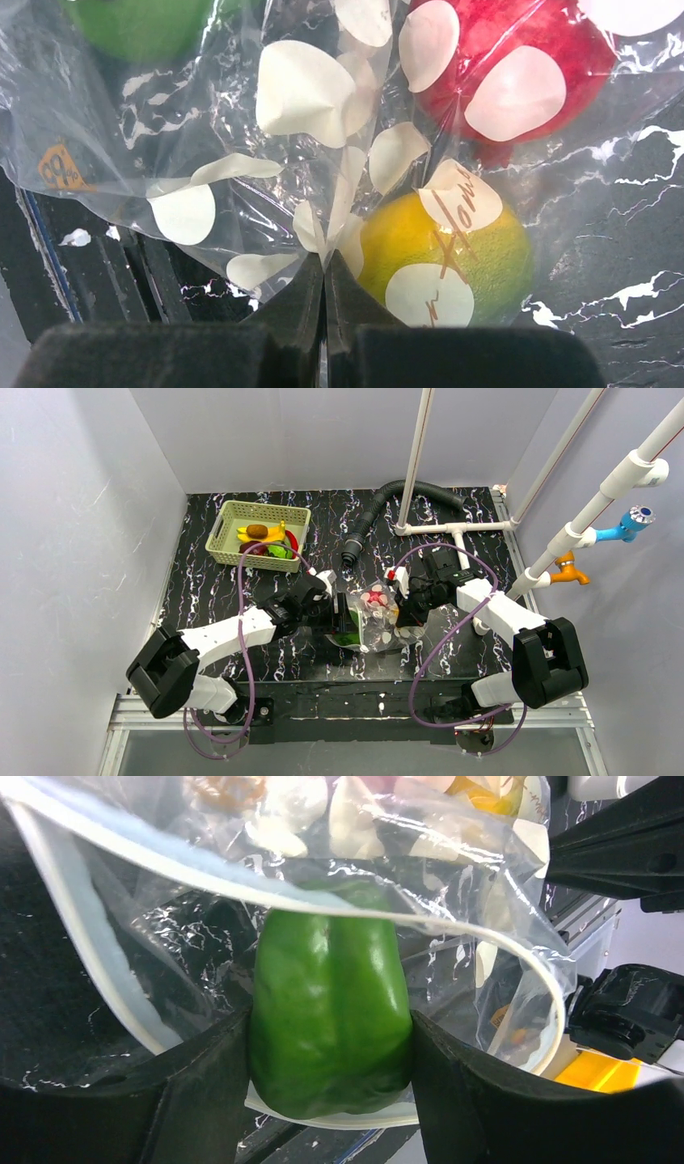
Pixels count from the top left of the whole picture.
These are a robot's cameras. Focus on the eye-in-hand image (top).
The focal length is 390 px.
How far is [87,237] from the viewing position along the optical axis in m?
0.27

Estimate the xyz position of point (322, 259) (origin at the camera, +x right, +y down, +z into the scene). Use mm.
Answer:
(-7, 22, 130)

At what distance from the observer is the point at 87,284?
27.0 cm

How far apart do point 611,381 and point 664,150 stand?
0.11 m

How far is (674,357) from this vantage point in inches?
7.02

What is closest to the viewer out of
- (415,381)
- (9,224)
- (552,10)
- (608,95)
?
(415,381)

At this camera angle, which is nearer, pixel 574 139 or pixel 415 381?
pixel 415 381

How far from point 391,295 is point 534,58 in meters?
0.09

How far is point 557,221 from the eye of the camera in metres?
0.18

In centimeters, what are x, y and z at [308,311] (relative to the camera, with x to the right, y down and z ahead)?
(-0.8, 2.6, 8.7)

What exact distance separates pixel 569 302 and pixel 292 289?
0.15 meters

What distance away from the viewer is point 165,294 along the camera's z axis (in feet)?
0.83

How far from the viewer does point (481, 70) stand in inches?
5.33

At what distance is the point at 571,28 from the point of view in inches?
5.02

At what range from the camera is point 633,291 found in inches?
7.06

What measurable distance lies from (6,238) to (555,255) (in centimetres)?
36.5
